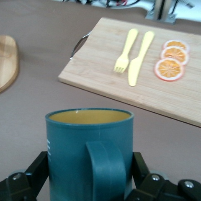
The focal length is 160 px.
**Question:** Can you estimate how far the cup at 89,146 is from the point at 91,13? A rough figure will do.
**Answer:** roughly 0.52 m

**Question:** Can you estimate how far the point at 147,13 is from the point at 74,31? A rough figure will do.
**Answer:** roughly 0.22 m

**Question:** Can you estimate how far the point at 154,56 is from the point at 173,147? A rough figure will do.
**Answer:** roughly 0.20 m

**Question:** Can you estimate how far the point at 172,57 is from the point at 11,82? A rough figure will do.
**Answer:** roughly 0.37 m

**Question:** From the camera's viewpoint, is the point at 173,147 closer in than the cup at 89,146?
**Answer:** no

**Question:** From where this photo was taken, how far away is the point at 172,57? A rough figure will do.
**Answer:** roughly 0.35 m

